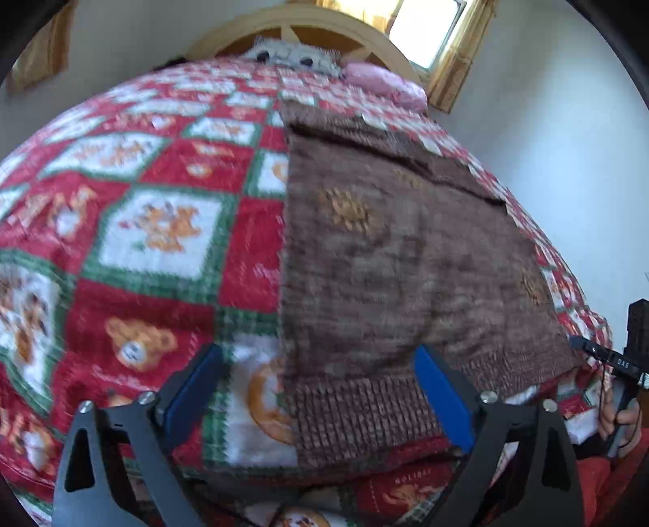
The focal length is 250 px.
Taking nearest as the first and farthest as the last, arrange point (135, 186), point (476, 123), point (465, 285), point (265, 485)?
point (265, 485)
point (135, 186)
point (465, 285)
point (476, 123)

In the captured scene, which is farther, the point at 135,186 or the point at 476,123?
the point at 476,123

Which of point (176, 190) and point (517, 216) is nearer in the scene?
point (176, 190)

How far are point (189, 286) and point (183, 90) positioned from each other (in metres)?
0.49

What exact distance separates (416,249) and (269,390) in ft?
0.52

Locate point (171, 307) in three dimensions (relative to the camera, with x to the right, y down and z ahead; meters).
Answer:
(-0.073, 0.016, 0.109)

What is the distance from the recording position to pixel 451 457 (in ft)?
0.33

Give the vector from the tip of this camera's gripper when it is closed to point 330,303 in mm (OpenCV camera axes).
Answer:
(8, -19, 6)

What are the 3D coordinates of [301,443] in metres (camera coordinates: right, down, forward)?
(-0.007, 0.077, 0.095)

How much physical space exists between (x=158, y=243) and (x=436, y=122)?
2.30m

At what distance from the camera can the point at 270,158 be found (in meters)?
0.22

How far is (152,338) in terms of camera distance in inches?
3.98

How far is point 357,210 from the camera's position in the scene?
0.657 ft

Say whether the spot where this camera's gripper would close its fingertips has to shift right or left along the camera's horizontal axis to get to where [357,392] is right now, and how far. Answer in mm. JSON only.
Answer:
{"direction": "right", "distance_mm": 21}

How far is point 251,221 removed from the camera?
15.9 centimetres

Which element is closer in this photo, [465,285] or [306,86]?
[465,285]

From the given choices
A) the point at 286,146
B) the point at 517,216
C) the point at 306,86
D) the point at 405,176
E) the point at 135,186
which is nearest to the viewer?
the point at 135,186

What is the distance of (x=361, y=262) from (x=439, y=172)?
1.096 feet

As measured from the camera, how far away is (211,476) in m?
0.07

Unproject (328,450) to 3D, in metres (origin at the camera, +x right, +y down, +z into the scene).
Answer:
(0.006, 0.082, 0.095)

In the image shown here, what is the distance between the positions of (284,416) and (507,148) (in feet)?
7.89

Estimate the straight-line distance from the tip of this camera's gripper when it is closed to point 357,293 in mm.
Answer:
39

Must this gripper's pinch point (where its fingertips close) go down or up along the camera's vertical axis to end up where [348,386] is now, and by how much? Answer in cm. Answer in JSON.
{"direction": "down", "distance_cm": 2.0}

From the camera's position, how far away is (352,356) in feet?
0.40

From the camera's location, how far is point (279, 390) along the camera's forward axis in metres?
0.11

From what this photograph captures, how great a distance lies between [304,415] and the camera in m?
0.10

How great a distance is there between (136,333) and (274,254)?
0.09 metres
